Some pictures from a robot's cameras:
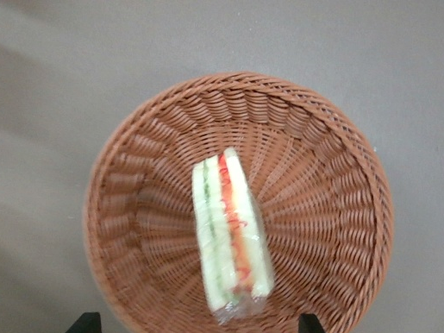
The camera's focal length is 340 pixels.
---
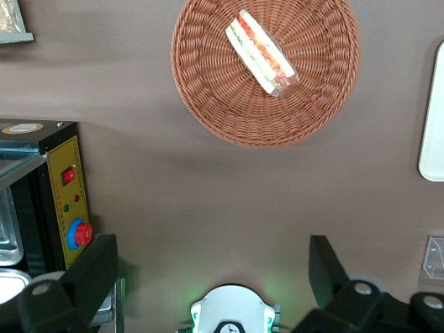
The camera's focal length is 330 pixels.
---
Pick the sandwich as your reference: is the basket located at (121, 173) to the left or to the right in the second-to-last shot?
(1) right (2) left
(2) left
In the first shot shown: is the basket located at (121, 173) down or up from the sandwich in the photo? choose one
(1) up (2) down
(1) up
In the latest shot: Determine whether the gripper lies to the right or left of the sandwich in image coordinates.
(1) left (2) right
(1) left
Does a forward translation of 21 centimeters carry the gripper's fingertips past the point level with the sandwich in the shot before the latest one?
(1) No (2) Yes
(2) Yes
